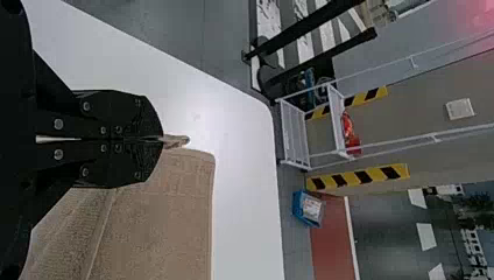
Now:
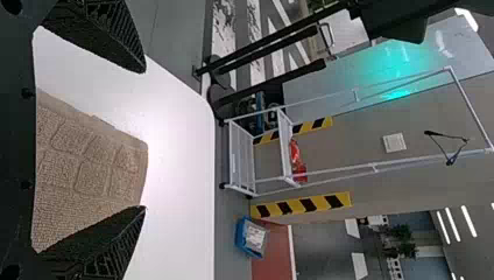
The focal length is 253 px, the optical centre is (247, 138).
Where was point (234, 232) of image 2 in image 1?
[291, 204]
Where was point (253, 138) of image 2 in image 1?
[304, 114]
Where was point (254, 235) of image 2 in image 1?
[311, 206]
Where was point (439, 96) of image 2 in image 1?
out of view
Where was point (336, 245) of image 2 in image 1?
[398, 215]
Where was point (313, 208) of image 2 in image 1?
[369, 180]
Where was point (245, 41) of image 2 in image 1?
[290, 16]
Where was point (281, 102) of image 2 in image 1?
[331, 75]
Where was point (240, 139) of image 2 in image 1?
[292, 116]
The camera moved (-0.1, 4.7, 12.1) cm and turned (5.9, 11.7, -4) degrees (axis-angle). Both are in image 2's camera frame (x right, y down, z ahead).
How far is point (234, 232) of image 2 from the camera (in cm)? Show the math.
Match in image 1: (291, 204)
Lens distortion: small
Corrected for the turn = (291, 204) rotated by (-5.9, -11.7, 4) degrees = (234, 233)
Parallax in y = 233 - 232 = 1 px, too small to triangulate
Depth by eye ≈ 186.2 cm
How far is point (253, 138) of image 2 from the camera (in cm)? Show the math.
Match in image 1: (304, 114)
Lens distortion: small
Corrected for the turn = (304, 114) rotated by (-5.9, -11.7, 4) degrees = (252, 143)
Parallax in y = 143 - 138 = 5 px, too small to triangulate
Depth by eye ≈ 231.8 cm
